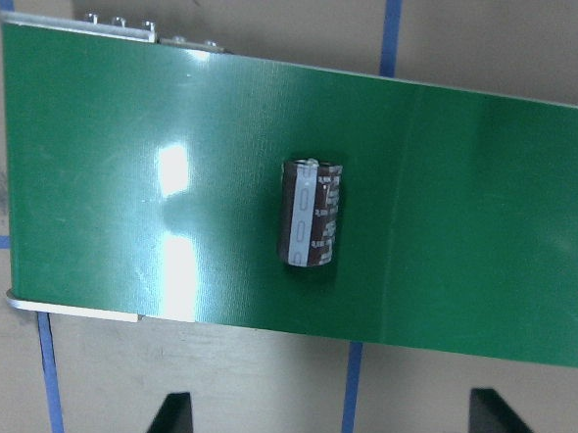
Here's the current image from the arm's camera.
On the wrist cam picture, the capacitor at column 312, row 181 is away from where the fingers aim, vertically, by 7.8 centimetres up.
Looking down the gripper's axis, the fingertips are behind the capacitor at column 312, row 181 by 7.8 centimetres.
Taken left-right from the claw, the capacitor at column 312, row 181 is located 0.2 centimetres to the left.
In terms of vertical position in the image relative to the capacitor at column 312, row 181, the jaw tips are further down.
